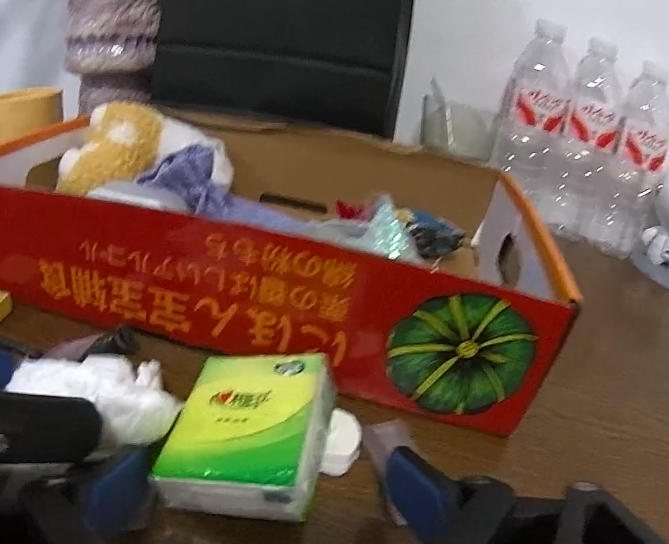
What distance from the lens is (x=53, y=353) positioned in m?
0.19

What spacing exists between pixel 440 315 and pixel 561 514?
110 mm

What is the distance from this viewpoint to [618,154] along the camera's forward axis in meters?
0.46

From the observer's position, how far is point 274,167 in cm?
40.6

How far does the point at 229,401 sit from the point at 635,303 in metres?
0.39

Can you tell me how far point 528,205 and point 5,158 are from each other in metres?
0.33

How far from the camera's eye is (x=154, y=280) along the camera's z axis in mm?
202

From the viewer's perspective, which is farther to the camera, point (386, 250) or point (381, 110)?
point (381, 110)

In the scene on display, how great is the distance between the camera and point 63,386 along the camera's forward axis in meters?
0.13

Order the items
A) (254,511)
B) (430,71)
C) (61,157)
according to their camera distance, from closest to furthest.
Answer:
1. (254,511)
2. (61,157)
3. (430,71)

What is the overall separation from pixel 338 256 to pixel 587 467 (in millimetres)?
152

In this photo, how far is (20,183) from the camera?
0.28 m

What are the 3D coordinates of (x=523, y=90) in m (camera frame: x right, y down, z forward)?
(0.198, -0.190, 0.460)

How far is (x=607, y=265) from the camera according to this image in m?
0.47

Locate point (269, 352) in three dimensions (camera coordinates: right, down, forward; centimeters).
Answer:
(-2.8, 3.5, 20.8)

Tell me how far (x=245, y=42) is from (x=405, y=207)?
235 mm

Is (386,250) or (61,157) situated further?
(61,157)

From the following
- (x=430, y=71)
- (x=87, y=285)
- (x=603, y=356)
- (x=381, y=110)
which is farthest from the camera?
(x=430, y=71)

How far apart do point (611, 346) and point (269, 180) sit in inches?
11.76

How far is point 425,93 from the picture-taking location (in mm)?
539

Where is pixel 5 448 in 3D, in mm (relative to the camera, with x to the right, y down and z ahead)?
(-72, 37, 85)

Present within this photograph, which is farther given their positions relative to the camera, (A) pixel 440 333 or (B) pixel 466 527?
(A) pixel 440 333

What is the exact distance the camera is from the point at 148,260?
0.20 m
